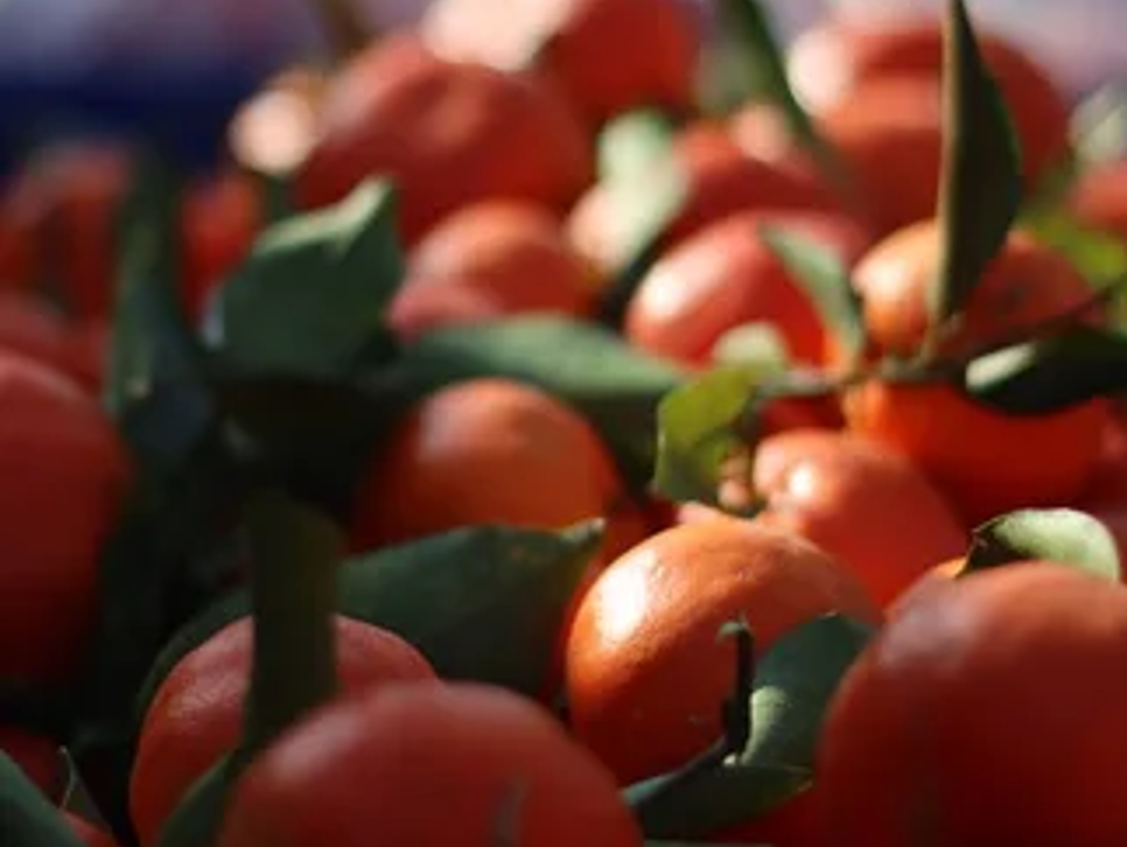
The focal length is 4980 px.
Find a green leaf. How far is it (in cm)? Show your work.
Pixel: (449, 600)
Endpoints: (173, 638), (579, 582)
Span in pixels = sqrt((579 - 173)**2 + (638 - 582)**2) = 410 px
Real span ~ 5.7 cm
Distance from the camera = focal length * real span / span in pixels = 4980 * 5.7 / 410 = 69.2 cm
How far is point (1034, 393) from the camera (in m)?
0.73
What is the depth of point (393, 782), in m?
0.58
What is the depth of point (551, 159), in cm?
92.1
